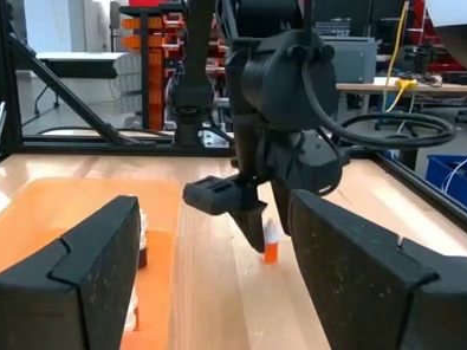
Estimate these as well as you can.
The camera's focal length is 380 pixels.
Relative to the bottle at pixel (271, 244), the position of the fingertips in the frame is higher.
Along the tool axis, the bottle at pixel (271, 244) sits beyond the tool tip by 26cm.
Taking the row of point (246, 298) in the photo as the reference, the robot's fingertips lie above it.
